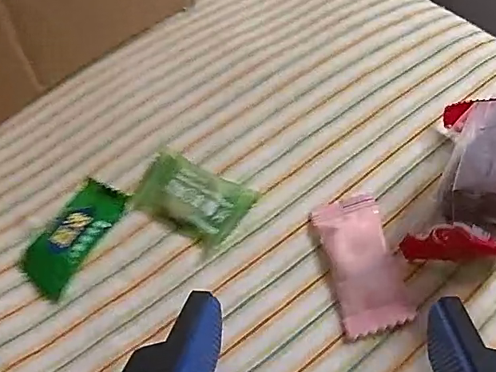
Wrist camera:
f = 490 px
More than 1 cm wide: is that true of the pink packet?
yes
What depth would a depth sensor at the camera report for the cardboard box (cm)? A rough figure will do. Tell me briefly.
It's about 17 cm away.
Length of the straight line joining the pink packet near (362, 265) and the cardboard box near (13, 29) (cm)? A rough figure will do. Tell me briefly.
Roughly 17 cm in a straight line.
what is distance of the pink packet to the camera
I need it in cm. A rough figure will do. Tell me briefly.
That's 15 cm.
